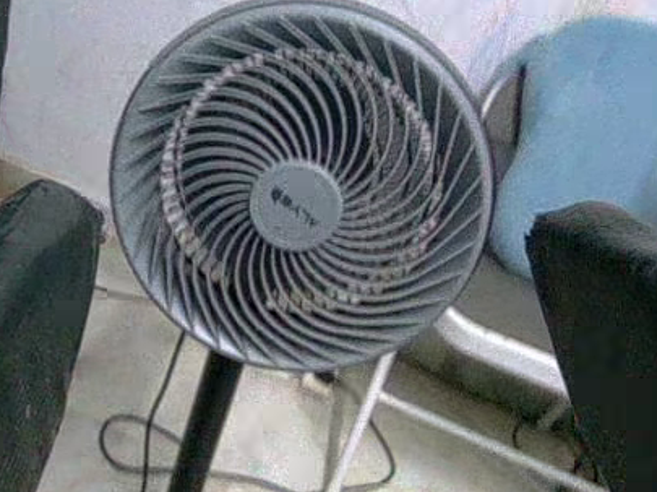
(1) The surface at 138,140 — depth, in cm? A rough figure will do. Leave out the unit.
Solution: 44
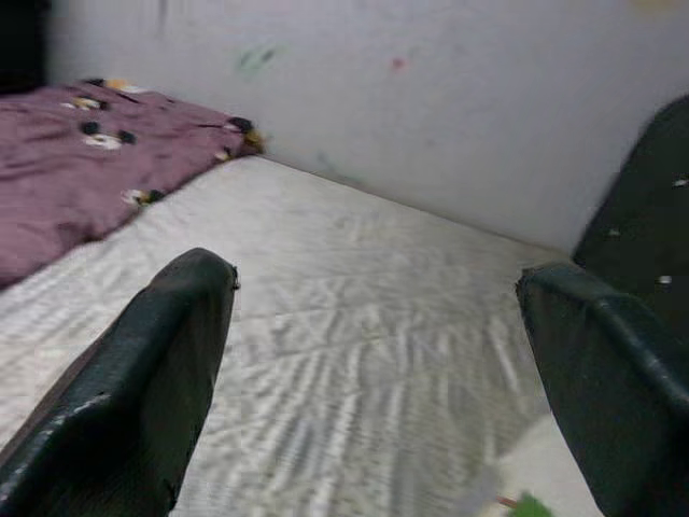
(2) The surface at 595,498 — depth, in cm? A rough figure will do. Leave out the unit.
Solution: 8
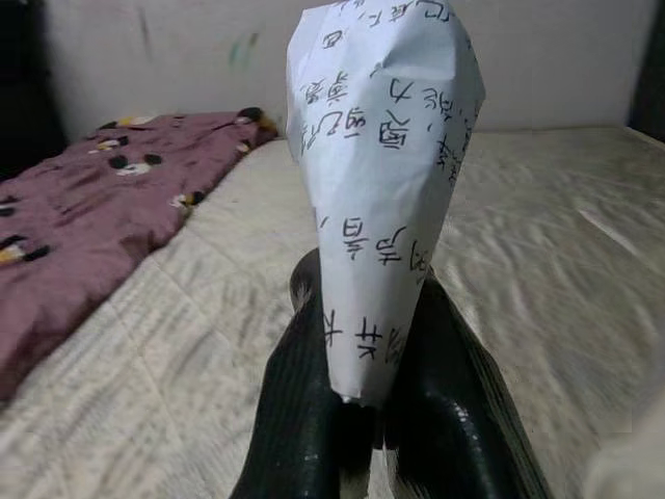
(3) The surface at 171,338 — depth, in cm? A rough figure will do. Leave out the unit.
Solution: 54
